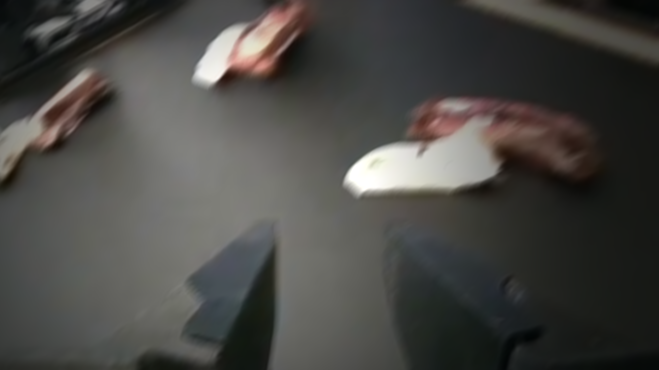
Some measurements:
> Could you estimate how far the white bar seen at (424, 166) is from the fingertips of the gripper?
My estimate: 6.4 inches.
